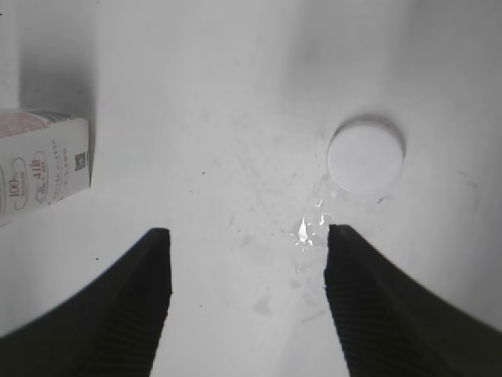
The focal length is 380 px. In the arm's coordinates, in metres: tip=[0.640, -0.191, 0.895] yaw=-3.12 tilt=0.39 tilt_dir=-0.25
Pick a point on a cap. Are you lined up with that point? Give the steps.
Cap: at (365, 155)
Going straight down, the gripper lands at: (316, 159)
Gap right in the picture ≈ 0.026 m
Gap up in the picture ≈ 0.006 m
Picture right, in the arm's axes = (cos(yaw), sin(yaw)) = (cos(-3.12), sin(-3.12)) = (-1.000, -0.022)
Picture up, in the arm's axes = (-sin(yaw), cos(yaw)) = (0.022, -1.000)
Move = gap right × picture right + gap up × picture up = 0.026 × (-1.000, -0.022) + 0.006 × (0.022, -1.000) = (-0.026, -0.007) m
Goal = tip + move = (0.640, -0.191) + (-0.026, -0.007) = (0.614, -0.198) m
Distance to move = √((-0.026)² + (-0.007)²) = 0.027 m
Lined up (within 0.02 m)? 0.027 ≥ 0.02, so no
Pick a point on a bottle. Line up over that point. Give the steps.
Bottle: at (39, 162)
Going straight down, the gripper lands at: (316, 159)
Gap right in the picture ≈ -0.148 m
Gap up in the picture ≈ -0.001 m
Picture right, in the arm's axes = (cos(yaw), sin(yaw)) = (cos(-3.12), sin(-3.12)) = (-1.000, -0.022)
Picture up, in the arm's axes = (-sin(yaw), cos(yaw)) = (0.022, -1.000)
Move = gap right × picture right + gap up × picture up = -0.148 × (-1.000, -0.022) + (-0.001) × (0.022, -1.000) = (0.148, 0.004) m
Goal = tip + move = (0.640, -0.191) + (0.148, 0.004) = (0.788, -0.187) m
Distance to move = √(0.148² + 0.004²) = 0.148 m
Lined up before the move (within 0.02 m)? 0.148 ≥ 0.02, so no
